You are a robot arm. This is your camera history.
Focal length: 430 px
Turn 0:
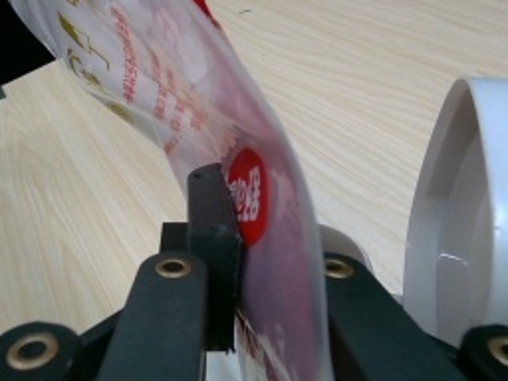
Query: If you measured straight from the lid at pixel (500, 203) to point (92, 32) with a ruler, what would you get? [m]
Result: 0.122m
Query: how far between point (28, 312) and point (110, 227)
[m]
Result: 0.082m
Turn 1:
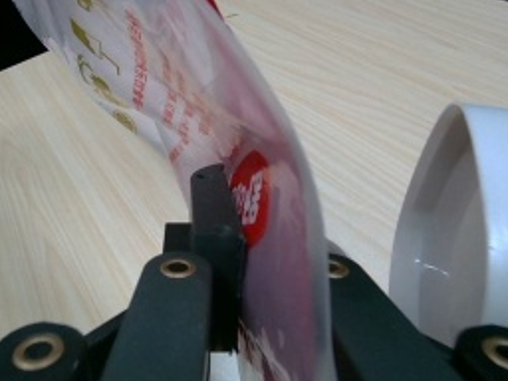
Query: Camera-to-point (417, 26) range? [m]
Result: 0.478m
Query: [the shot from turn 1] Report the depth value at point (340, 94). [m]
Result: 0.408m
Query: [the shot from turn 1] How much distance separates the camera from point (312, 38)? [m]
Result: 0.480m
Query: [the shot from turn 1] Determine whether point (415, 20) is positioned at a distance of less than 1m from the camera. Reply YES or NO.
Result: YES
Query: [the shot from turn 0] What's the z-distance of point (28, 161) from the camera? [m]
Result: 0.388m
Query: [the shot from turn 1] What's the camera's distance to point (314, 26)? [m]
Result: 0.498m
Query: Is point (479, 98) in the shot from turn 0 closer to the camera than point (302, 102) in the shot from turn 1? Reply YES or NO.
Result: YES
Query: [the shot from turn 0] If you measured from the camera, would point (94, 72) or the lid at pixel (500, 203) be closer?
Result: the lid at pixel (500, 203)
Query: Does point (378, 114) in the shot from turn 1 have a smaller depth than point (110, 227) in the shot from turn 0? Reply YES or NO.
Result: NO
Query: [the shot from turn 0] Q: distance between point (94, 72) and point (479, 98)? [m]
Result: 0.127m
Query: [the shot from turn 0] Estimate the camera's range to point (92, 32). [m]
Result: 0.135m
